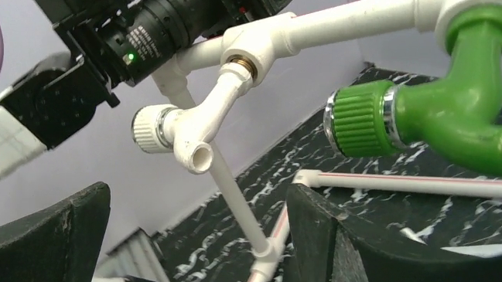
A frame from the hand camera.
Q: In a list sorted by decreasing x-coordinate, would an object exactly at the image centre come before or after the green faucet?
A: after
Q: Quick one, camera's view: which side of the green faucet is closer to the gripper, left or right?
A: left
Q: Gripper shoves the green knob sideways, camera view: which way does it go, right or left?
A: right
Q: Quick one, camera's view: which side of the green knob is closer to the gripper, left or right?
A: left
